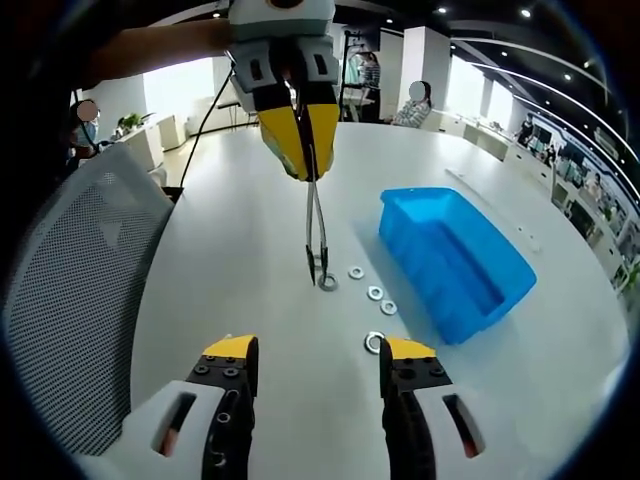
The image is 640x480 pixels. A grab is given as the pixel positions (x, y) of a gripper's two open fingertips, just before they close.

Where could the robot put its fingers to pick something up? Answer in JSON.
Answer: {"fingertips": [[305, 208], [329, 237]]}

